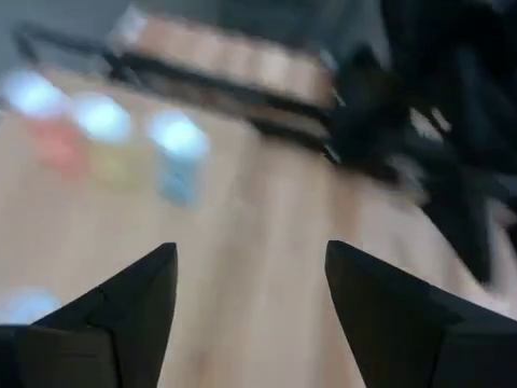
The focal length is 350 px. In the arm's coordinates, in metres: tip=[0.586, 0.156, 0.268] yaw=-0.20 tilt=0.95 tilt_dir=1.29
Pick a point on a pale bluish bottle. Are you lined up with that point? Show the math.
Pale bluish bottle: at (181, 140)
Spot straight below the gripper: (199, 376)
Gap right in the image: about -0.027 m
Gap up in the image: about 0.092 m
Image right, in the arm's axes = (cos(yaw), sin(yaw)) = (cos(-0.20), sin(-0.20)) = (0.980, -0.199)
Image up, in the arm's axes = (-sin(yaw), cos(yaw)) = (0.199, 0.980)
Move = gap right * image right + gap up * image up = -0.027 * (0.980, -0.199) + 0.092 * (0.199, 0.980) = (-0.008, 0.096) m
Target = tip + move = (0.586, 0.156) + (-0.008, 0.096) = (0.578, 0.252) m
Distance to move = sqrt((-0.008)^2 + 0.096^2) = 0.096 m
Lined up (within 0.02 m)? 0.096 >= 0.02, so no
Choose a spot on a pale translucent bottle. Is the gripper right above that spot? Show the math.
Pale translucent bottle: at (102, 119)
Spot straight below the gripper: (199, 376)
Gap right in the image: about -0.072 m
Gap up in the image: about 0.102 m
Image right, in the arm's axes = (cos(yaw), sin(yaw)) = (cos(-0.20), sin(-0.20)) = (0.980, -0.199)
Image up, in the arm's axes = (-sin(yaw), cos(yaw)) = (0.199, 0.980)
Move = gap right * image right + gap up * image up = -0.072 * (0.980, -0.199) + 0.102 * (0.199, 0.980) = (-0.050, 0.114) m
Target = tip + move = (0.586, 0.156) + (-0.050, 0.114) = (0.536, 0.270) m
Distance to move = sqrt((-0.050)^2 + 0.114^2) = 0.124 m
Lined up (within 0.02 m)? 0.124 >= 0.02, so no
